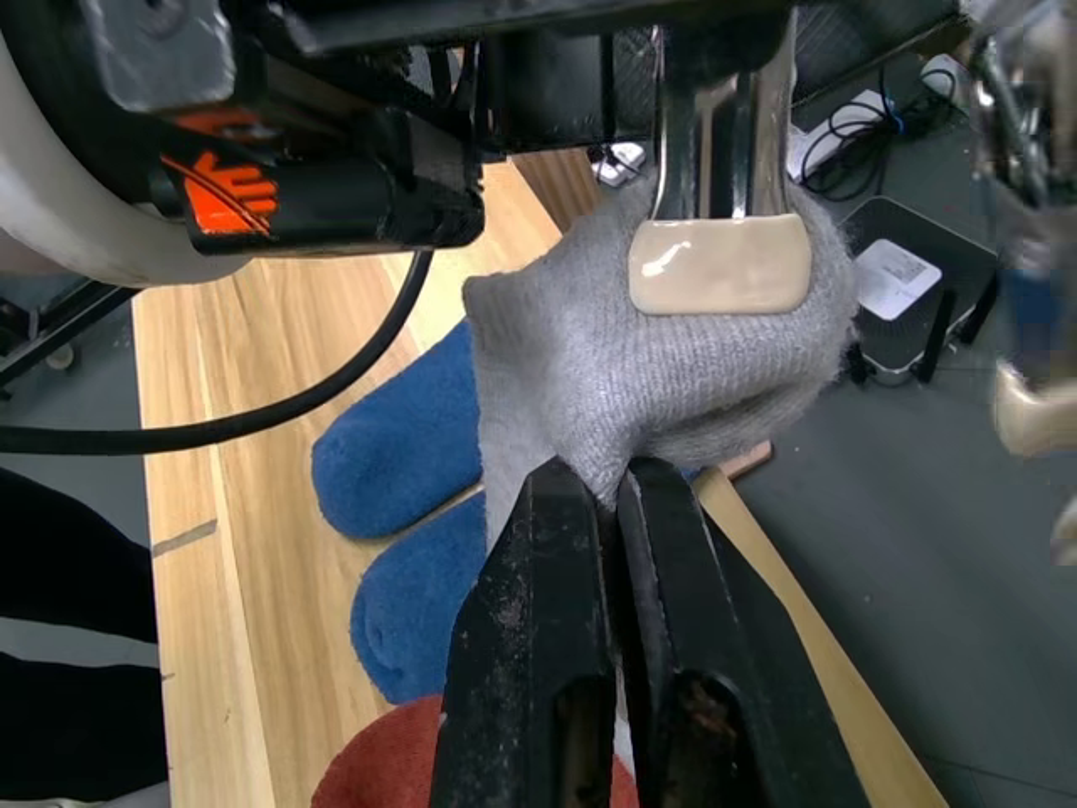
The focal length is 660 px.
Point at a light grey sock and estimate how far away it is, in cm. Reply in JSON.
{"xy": [596, 382], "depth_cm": 8.8}
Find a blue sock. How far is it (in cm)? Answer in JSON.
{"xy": [397, 455], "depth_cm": 32.8}
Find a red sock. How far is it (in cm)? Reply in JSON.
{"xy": [382, 770], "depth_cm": 24.9}
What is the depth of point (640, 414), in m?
0.085
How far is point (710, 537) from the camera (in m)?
0.072
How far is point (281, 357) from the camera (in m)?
0.397
